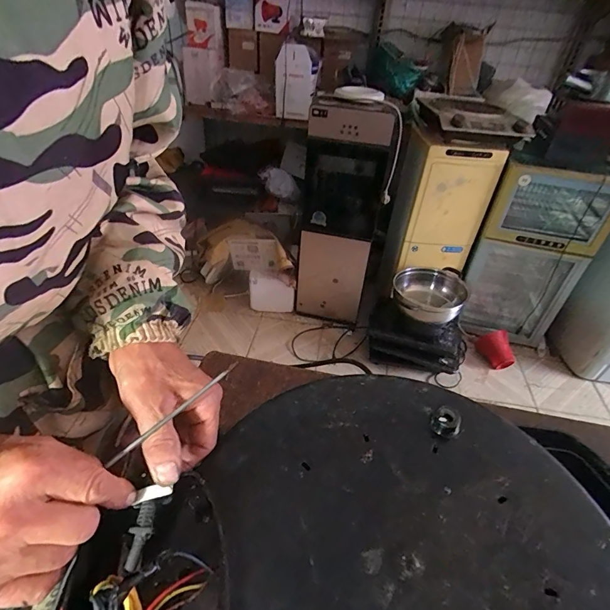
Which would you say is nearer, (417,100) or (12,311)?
(12,311)

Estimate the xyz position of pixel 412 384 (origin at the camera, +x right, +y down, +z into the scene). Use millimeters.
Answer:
(106, 79, 375)

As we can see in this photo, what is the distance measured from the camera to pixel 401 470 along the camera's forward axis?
30.9 cm

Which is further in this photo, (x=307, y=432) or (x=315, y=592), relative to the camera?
(x=307, y=432)

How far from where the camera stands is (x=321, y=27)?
1.467 metres

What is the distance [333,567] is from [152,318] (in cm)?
22.9

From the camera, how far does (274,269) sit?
162.8 centimetres

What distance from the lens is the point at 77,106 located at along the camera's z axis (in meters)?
0.189

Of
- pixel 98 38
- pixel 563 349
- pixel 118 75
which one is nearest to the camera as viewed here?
pixel 98 38

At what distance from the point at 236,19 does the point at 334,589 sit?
6.429ft

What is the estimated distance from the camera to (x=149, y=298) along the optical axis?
0.305 m

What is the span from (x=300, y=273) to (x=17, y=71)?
1436 millimetres

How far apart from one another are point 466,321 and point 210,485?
60.57 inches

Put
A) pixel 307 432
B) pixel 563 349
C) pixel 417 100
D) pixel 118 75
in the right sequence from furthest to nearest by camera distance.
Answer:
pixel 563 349 → pixel 417 100 → pixel 307 432 → pixel 118 75

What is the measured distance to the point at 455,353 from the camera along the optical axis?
1331 mm

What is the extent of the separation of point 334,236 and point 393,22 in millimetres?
746

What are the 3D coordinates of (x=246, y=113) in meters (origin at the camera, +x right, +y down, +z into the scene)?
(-0.253, -0.824, 1.626)

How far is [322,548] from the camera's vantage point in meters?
0.267

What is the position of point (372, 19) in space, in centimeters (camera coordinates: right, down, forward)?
(24.5, -103.7, 137.0)

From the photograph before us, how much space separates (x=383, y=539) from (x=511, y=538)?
92 millimetres

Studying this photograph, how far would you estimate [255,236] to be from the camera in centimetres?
160.8

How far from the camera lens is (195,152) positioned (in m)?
1.784

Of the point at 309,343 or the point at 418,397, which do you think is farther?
the point at 309,343
